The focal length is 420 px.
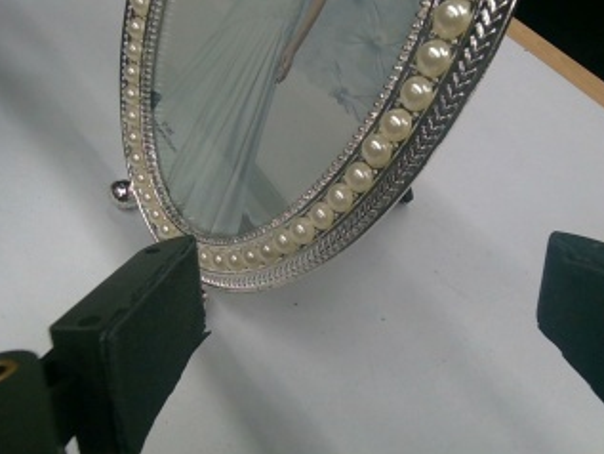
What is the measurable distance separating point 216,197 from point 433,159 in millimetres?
150

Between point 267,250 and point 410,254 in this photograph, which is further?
point 410,254

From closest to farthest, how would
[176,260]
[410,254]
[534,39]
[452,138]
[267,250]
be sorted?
[176,260]
[267,250]
[410,254]
[452,138]
[534,39]

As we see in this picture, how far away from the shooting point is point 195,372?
14.9 centimetres

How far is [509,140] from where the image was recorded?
0.878 feet

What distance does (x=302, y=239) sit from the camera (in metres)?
0.113

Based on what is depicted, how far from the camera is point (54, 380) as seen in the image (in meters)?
0.063

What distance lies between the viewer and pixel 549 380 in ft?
0.572

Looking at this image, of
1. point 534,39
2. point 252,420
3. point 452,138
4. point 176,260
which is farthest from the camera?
point 534,39

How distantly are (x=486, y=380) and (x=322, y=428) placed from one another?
0.243 feet

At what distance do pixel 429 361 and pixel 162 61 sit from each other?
0.507ft

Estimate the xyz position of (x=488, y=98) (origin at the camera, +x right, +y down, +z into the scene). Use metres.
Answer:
(0.136, -0.094, 0.290)

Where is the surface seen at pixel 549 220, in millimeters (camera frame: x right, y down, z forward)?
(146, -4, 232)

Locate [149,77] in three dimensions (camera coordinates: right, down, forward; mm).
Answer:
(-55, -54, 155)

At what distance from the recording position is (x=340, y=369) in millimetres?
159

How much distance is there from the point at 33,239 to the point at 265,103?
108 mm

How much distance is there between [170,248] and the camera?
8.8cm

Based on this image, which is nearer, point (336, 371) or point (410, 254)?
point (336, 371)

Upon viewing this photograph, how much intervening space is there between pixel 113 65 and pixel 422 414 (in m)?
0.228

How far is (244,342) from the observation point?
0.519ft

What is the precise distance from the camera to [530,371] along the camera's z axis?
0.175 meters

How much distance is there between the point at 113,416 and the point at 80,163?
0.155 m
